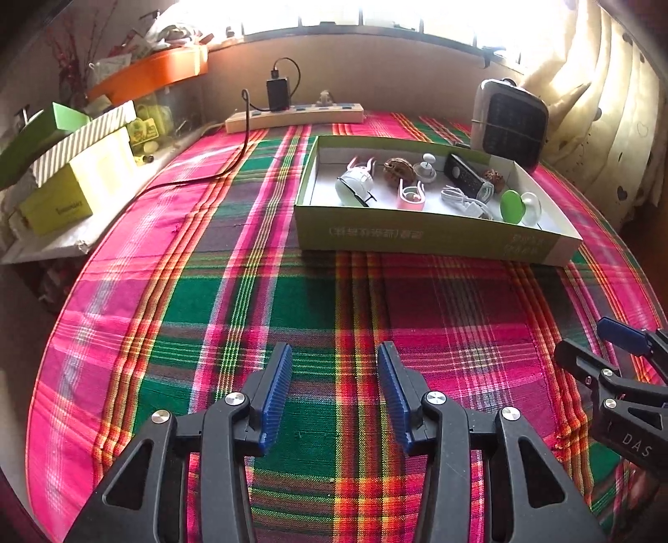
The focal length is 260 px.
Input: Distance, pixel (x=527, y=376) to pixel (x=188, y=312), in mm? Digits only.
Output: 210
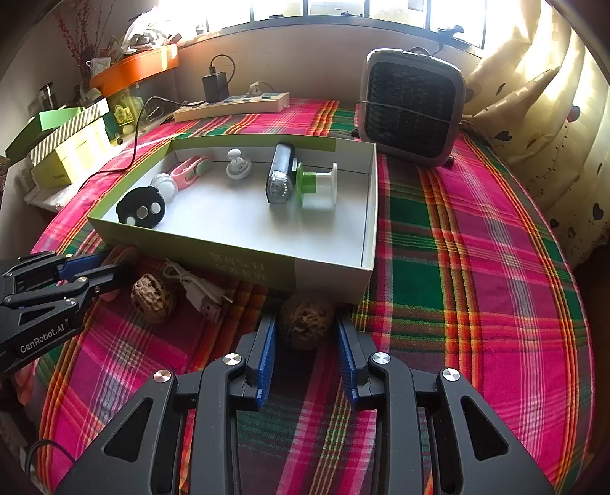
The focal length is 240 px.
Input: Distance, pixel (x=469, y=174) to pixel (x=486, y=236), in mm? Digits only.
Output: 124
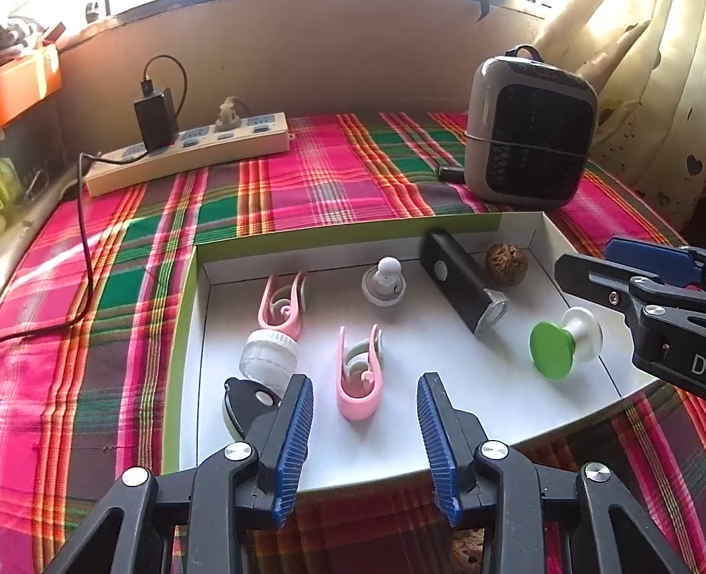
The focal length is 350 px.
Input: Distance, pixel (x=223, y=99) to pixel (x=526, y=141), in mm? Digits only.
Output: 425
